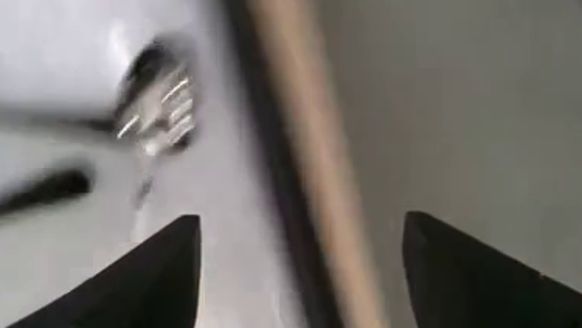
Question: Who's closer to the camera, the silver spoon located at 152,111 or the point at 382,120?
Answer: silver spoon located at 152,111

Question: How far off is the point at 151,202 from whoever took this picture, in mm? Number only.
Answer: 237

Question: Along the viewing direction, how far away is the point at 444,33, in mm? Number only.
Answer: 1339

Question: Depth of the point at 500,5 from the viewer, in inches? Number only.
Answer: 55.1

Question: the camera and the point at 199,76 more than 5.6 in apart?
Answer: yes

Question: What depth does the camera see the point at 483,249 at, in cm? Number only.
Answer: 9.0

